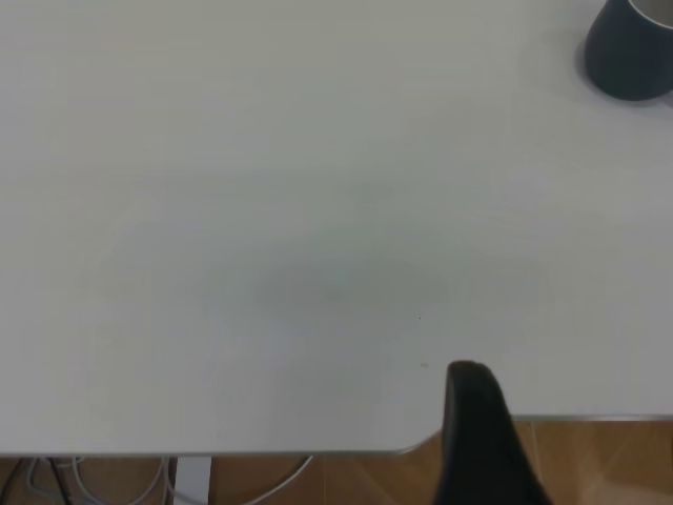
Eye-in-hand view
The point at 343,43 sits 60.2 cm from the camera.
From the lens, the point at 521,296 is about 50.0 cm away.
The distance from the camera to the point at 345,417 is 45.7 cm.
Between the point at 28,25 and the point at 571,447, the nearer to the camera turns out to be the point at 28,25.
